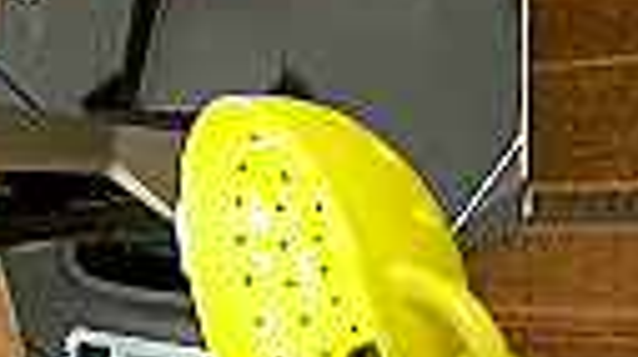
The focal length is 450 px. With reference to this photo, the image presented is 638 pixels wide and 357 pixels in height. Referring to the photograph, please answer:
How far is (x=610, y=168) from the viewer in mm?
618

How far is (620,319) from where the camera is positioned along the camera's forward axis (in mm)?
613

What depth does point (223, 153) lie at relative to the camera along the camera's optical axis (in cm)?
19.2

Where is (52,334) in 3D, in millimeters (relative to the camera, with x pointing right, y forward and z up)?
(-290, 523, -171)

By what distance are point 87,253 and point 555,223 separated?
606 millimetres

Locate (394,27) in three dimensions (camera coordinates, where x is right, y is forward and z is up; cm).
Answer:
(7.2, 42.2, 14.3)

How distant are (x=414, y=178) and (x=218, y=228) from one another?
8.1cm

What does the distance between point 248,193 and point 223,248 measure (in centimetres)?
2.4

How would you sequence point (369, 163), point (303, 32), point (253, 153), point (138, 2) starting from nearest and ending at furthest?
point (369, 163), point (253, 153), point (303, 32), point (138, 2)

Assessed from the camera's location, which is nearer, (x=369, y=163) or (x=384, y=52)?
(x=369, y=163)

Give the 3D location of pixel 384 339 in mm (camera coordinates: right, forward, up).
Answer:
(16, 111, -39)

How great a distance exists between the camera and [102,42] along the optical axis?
53.7 centimetres

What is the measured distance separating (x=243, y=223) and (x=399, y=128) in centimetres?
26.0

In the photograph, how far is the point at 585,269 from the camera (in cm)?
62.7

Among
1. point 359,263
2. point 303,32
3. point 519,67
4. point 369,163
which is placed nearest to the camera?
point 359,263

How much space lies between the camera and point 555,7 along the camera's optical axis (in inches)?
25.25

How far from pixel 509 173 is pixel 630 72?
399mm

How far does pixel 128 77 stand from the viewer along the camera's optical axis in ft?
1.755

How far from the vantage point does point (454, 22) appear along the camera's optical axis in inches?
15.97

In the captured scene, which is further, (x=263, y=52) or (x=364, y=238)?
(x=263, y=52)

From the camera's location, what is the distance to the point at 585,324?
24.66 inches

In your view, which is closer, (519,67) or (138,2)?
(519,67)
